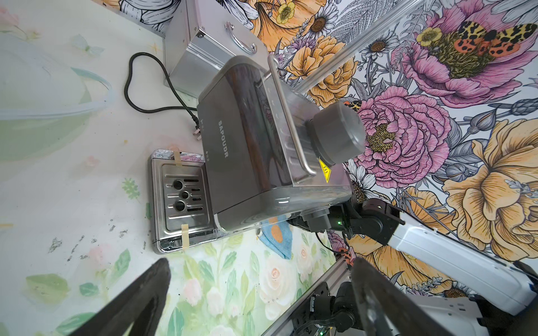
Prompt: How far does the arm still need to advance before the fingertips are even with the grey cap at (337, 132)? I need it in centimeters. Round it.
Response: around 15 centimeters

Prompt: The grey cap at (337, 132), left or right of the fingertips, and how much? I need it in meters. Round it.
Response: 0.09 meters to the right

